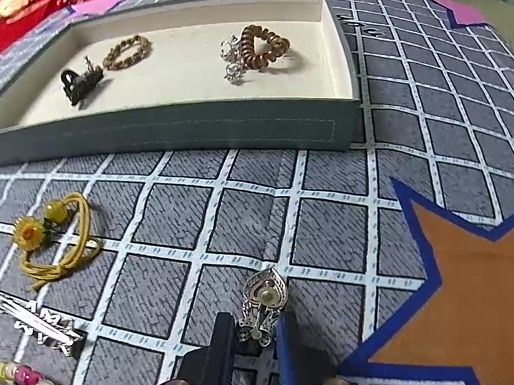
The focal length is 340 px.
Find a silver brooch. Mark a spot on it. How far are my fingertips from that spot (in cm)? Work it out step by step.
Where the fingertips would meet: pixel (255, 333), depth ≈ 12.9 cm
Silver brooch: pixel (263, 304), depth ≈ 13.5 cm
Ahead = object depth − fingertip depth = 13.5 − 12.9 = 0.6 cm
Right of the fingertips ≈ 0.3 cm
Down from the fingertips ≈ -1.1 cm
Distance = √(ahead² + right² + down²) = √(0.6² + 0.3² + (-1.1)²) = 1.3 cm
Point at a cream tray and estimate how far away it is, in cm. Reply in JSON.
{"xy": [318, 88], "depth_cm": 21.6}
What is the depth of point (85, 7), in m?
0.442
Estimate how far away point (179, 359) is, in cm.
12.8
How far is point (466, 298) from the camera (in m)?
0.131
